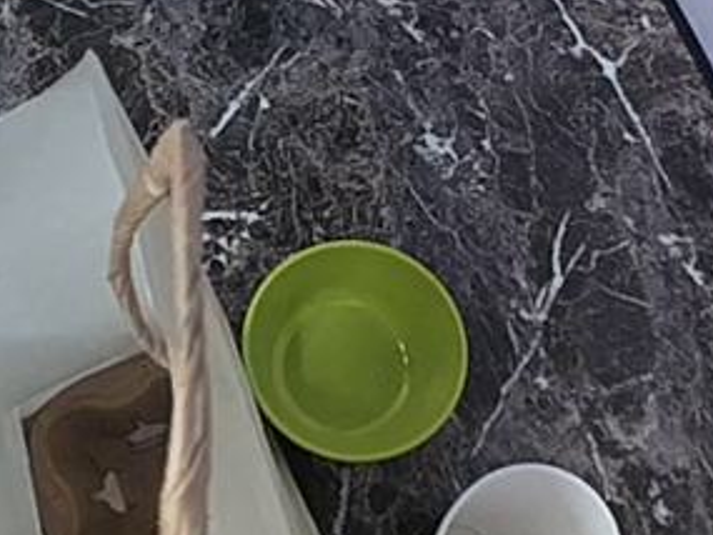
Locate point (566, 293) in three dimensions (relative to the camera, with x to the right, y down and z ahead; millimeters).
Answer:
(130, 18, 520)

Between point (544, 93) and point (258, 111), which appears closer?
point (258, 111)

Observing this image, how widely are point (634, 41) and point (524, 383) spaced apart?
0.290 meters

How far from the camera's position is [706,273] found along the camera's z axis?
1.805 ft

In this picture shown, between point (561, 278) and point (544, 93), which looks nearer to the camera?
point (561, 278)

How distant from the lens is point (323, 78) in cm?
54.1

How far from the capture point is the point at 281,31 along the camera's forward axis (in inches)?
21.61

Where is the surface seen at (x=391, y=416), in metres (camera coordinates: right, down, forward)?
(0.019, 0.077, 0.446)

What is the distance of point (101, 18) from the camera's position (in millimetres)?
522

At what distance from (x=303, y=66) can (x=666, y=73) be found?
28.0 cm

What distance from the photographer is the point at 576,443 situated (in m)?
0.484

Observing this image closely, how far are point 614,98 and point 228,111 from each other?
27.6cm

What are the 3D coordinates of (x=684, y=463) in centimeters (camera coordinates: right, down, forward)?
(20.2, 12.0, 49.5)

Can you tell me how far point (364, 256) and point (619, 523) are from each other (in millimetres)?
217

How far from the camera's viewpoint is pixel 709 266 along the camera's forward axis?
0.554 m

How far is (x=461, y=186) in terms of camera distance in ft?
1.747

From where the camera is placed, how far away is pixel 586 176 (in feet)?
1.832

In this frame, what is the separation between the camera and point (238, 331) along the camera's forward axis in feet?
1.530

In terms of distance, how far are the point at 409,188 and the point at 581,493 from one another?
0.229 meters

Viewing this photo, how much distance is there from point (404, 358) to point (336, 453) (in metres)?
0.078
